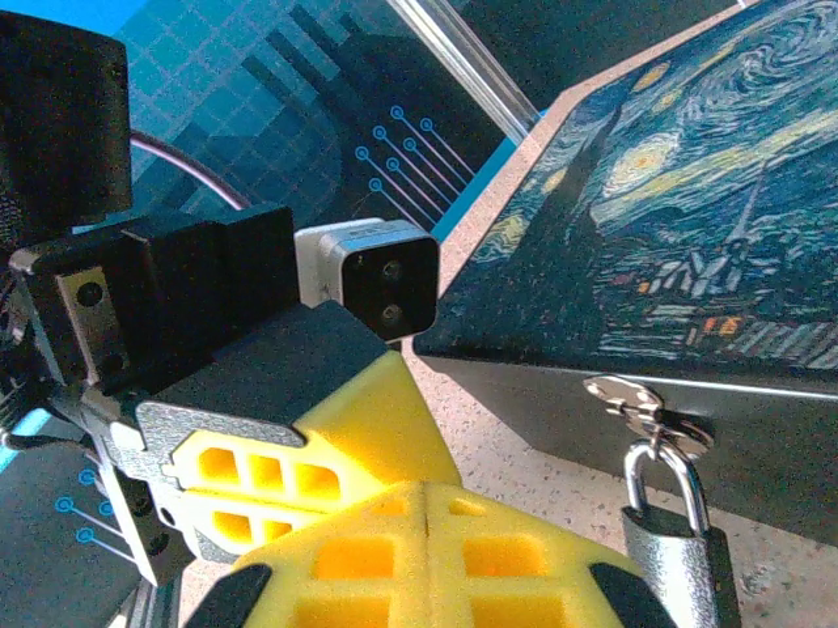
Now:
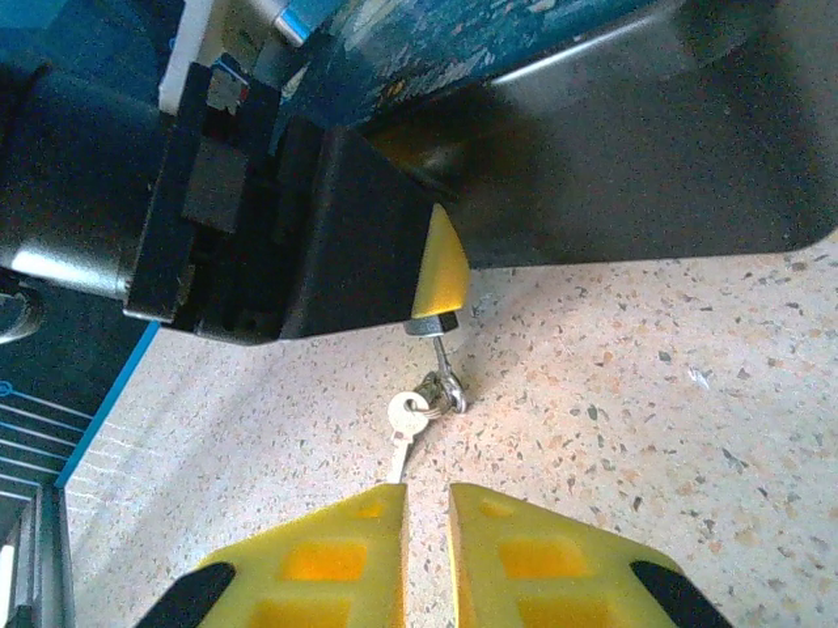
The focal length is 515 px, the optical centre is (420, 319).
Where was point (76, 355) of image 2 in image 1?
hidden
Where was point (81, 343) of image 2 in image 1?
hidden
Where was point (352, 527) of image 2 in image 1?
on the gripper
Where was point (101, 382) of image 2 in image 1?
hidden
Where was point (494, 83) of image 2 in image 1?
moved
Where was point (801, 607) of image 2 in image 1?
out of view
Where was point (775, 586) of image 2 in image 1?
out of view
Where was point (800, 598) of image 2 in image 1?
out of view
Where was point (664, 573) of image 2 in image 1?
on the gripper
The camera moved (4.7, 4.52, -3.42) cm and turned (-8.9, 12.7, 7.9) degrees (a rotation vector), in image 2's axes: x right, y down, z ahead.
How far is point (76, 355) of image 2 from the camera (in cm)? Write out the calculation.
Same point in image 1: hidden, so can't triangulate
Depth by eye ≈ 60.8 cm
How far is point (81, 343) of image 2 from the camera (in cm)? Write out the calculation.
Same point in image 1: hidden, so can't triangulate
Depth by eye ≈ 61.0 cm
